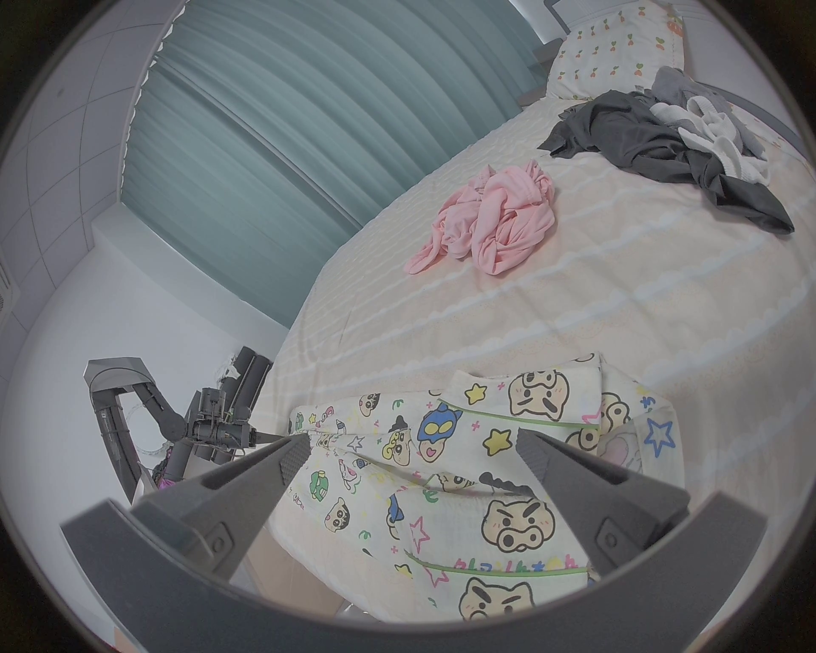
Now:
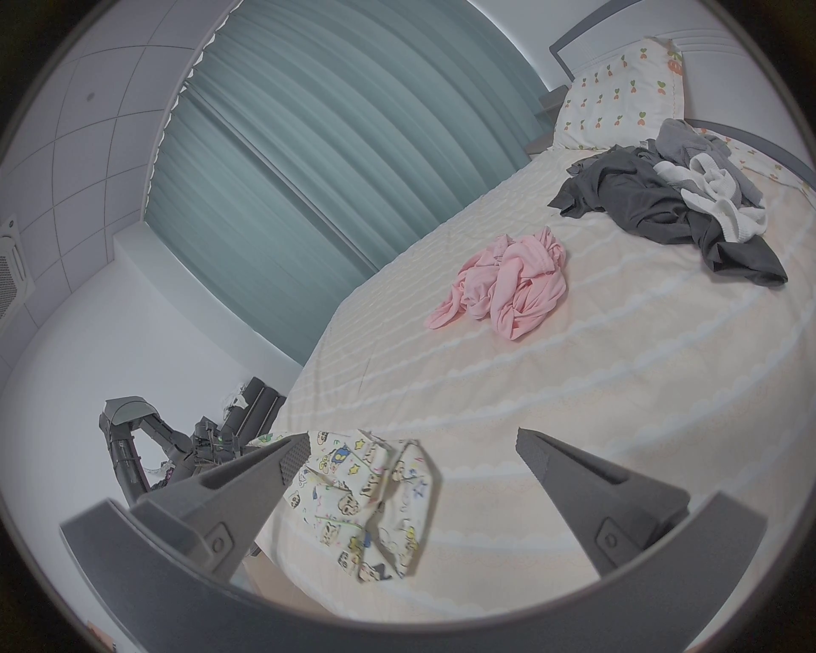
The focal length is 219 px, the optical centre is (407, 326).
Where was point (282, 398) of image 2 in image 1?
[271, 364]
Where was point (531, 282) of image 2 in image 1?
[515, 213]
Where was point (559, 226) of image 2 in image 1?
[549, 166]
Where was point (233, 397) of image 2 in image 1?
[224, 368]
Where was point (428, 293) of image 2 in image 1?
[410, 241]
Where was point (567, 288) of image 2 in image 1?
[556, 221]
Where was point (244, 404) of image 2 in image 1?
[236, 375]
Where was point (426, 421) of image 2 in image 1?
[403, 367]
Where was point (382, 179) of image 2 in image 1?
[364, 131]
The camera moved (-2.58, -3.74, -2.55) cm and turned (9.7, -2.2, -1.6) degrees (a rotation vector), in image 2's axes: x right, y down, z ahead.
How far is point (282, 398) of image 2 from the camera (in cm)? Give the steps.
Same point in image 1: (271, 364)
Lens distortion: too large to triangulate
Depth ≈ 213.2 cm
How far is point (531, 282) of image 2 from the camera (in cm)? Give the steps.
Same point in image 1: (515, 213)
Lens distortion: too large to triangulate
Depth ≈ 31.1 cm
